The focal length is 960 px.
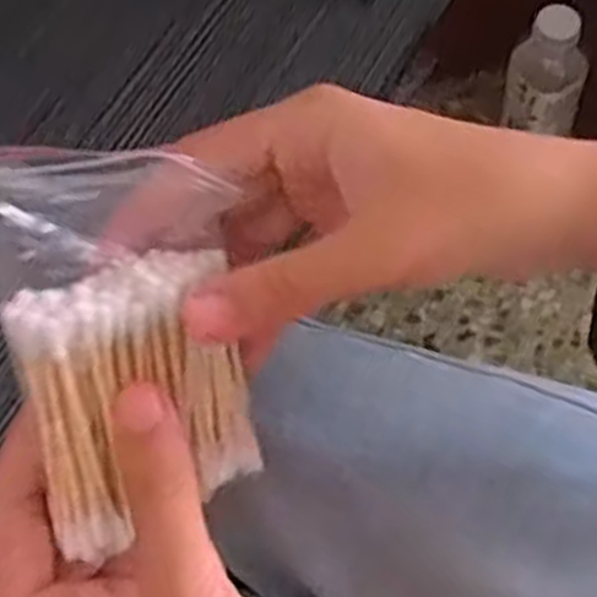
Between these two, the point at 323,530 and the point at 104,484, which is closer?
the point at 104,484

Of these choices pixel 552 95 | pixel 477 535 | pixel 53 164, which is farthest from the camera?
pixel 552 95

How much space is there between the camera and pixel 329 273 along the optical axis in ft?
0.852

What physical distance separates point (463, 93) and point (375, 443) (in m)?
0.655

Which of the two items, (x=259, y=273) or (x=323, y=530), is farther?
(x=323, y=530)

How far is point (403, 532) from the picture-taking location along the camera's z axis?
1.146 feet

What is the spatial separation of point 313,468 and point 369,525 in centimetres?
2.8

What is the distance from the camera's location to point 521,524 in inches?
13.82

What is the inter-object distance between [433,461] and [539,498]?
0.041 metres

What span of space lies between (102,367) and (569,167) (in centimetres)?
13.9

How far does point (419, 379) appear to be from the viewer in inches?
15.09

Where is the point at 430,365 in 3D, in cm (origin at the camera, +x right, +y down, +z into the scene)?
(5.4, 2.8, 39.4)

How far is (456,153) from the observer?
262 mm

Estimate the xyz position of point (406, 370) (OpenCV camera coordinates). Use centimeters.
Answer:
(4.3, 2.9, 38.2)

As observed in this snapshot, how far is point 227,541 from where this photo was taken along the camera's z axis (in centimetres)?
37.4

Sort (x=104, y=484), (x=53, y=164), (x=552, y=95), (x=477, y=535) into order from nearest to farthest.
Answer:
(x=53, y=164)
(x=104, y=484)
(x=477, y=535)
(x=552, y=95)

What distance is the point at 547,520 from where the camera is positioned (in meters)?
0.352

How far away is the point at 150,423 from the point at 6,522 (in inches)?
1.78

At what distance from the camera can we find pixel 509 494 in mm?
355

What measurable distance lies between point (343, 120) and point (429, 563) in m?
0.169

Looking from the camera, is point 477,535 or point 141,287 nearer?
point 141,287

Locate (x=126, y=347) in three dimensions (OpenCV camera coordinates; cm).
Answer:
(-4.5, 1.3, 26.2)

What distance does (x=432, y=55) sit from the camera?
3.094 feet
